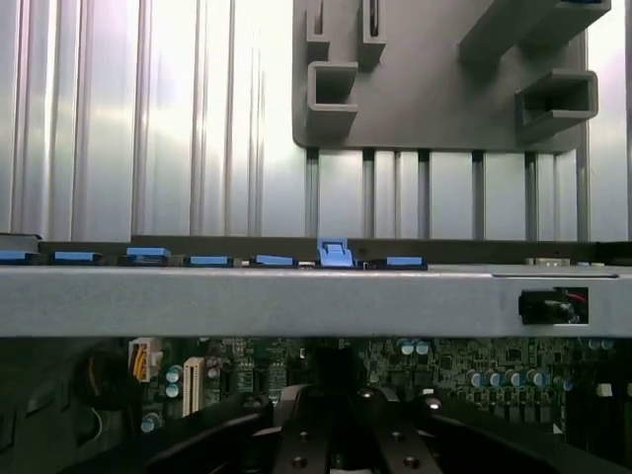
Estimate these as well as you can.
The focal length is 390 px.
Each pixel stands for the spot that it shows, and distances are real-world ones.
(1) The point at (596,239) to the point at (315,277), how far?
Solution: 10.9in.
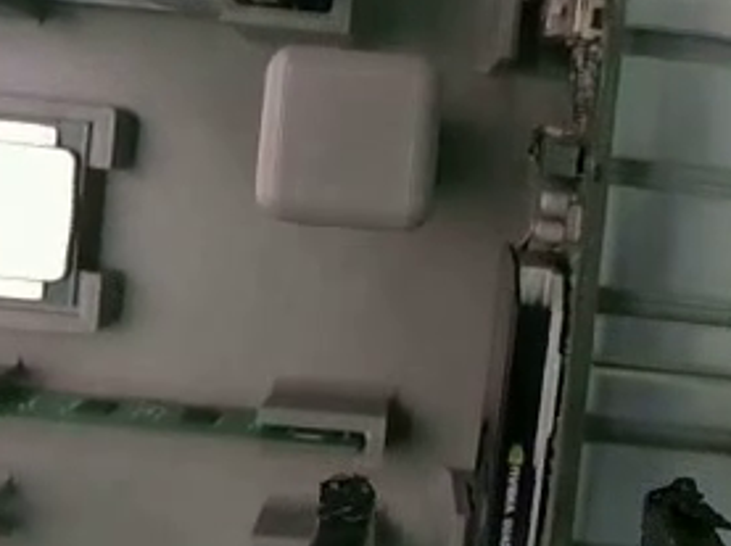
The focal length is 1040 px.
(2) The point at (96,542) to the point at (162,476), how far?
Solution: 1.1in.
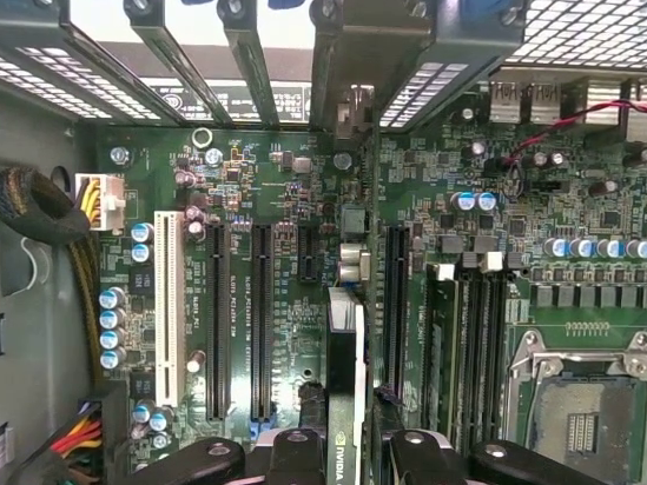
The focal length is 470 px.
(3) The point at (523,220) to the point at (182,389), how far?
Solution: 6.9in.
